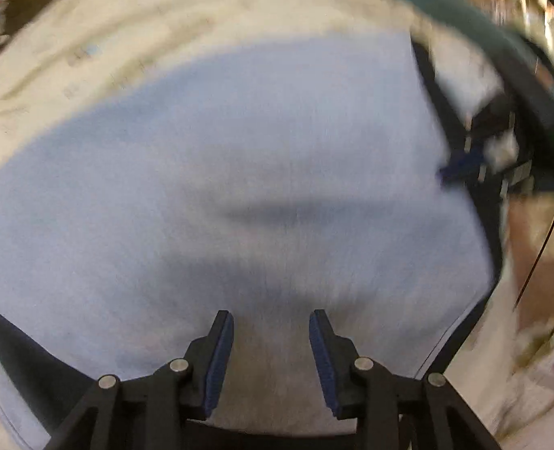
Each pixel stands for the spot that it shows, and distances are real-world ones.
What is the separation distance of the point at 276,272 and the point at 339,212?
53mm

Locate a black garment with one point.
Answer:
[20,340]

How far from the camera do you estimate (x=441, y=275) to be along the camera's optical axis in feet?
0.492

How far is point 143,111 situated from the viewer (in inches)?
6.37

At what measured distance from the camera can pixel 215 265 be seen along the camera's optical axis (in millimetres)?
138

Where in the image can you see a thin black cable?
(536,263)

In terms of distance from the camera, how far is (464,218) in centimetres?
16.3

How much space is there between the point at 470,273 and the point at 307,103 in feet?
0.603

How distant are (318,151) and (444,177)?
0.109 m

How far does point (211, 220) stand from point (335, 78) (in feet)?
0.533

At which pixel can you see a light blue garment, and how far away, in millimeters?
(229,169), 152 millimeters

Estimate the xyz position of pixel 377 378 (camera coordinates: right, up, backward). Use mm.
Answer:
(35, -52, -69)

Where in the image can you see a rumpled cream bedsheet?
(149, 15)

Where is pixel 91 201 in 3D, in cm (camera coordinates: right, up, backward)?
(-12.9, 2.0, -13.9)

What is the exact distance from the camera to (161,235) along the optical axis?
13.8 cm

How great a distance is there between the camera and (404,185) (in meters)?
0.161

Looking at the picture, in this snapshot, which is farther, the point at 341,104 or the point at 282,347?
the point at 341,104

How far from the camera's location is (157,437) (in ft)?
0.139

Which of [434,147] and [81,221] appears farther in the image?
[434,147]

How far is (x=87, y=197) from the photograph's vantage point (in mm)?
140

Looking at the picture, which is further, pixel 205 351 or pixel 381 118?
pixel 381 118
